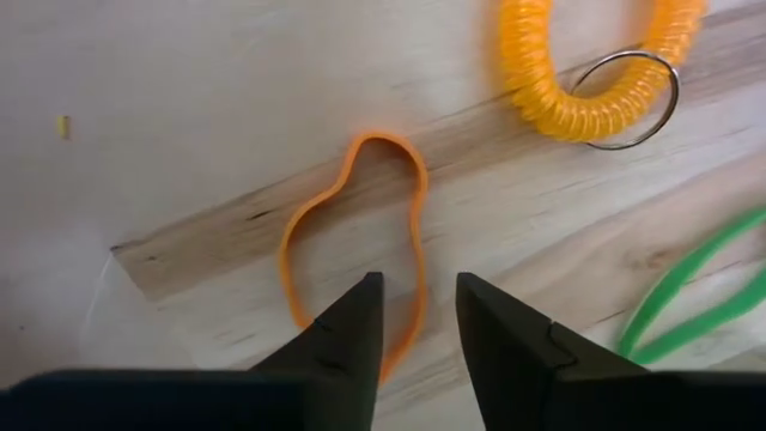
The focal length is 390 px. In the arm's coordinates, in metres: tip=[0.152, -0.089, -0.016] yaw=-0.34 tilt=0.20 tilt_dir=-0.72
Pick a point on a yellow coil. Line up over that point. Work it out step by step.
Yellow coil: pixel (572, 119)
Spot straight below the gripper: (420, 282)
Error right in the picture ~ 0.032 m
Error up in the picture ~ 0.046 m
Picture right, in the arm's axes = (cos(yaw), sin(yaw)) = (cos(-0.34), sin(-0.34)) = (0.943, -0.333)
Picture up, in the arm's axes = (-sin(yaw), cos(yaw)) = (0.333, 0.943)
Move = error right * picture right + error up * picture up = 0.032 * (0.943, -0.333) + 0.046 * (0.333, 0.943) = (0.045, 0.033) m
New position = tip + move = (0.152, -0.089) + (0.045, 0.033) = (0.197, -0.056) m
Length of the move = sqrt(0.045**2 + 0.033**2) = 0.056 m
Lined up before moving (within 0.02 m)? 0.056 >= 0.02, so no
